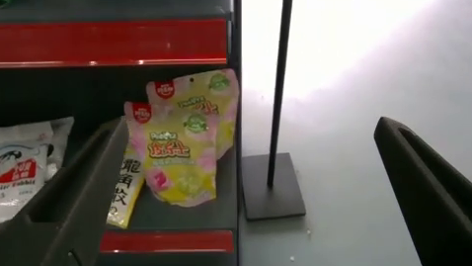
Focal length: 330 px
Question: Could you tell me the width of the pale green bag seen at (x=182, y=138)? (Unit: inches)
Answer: about 5.8 in

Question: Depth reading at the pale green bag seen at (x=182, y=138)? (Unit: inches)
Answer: about 22.1 in

